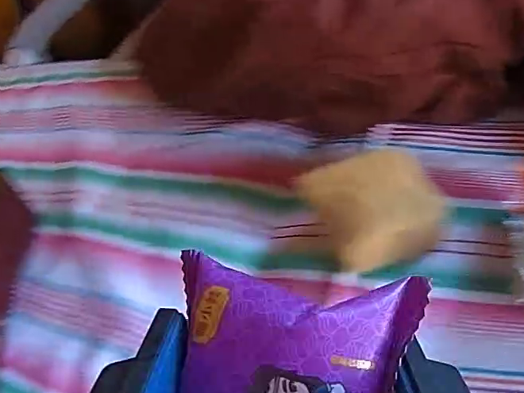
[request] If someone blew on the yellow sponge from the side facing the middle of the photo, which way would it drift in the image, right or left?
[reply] right
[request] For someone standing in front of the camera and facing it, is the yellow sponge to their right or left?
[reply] left
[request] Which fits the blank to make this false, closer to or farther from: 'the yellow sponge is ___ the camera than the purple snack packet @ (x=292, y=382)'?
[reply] closer to
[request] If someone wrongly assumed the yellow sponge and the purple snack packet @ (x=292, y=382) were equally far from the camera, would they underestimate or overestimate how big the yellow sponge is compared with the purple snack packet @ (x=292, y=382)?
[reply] underestimate
